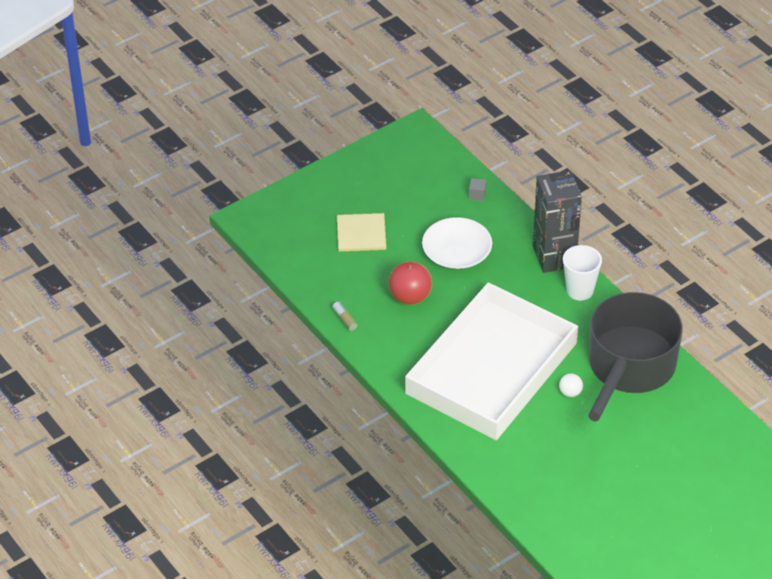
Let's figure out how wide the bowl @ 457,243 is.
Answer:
0.13 metres
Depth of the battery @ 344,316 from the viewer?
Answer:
4.34 metres
